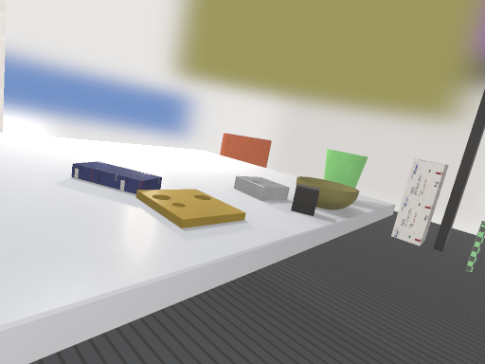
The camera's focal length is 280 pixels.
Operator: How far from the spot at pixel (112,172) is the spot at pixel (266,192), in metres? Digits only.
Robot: 0.25
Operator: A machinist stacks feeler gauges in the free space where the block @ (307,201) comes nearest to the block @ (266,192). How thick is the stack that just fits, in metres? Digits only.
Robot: 0.04
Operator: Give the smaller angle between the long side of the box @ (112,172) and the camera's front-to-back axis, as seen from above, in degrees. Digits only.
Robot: 76
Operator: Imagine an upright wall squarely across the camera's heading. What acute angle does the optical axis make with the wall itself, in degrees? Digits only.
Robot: 80
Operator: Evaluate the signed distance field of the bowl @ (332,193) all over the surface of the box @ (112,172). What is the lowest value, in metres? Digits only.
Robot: 0.25
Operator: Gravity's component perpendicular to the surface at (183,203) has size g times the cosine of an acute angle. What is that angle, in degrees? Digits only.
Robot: 3
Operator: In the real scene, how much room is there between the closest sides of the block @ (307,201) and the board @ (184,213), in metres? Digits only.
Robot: 0.12
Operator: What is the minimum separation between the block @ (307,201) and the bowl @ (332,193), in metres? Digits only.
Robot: 0.02
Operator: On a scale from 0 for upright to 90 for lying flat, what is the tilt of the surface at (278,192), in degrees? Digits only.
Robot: 0
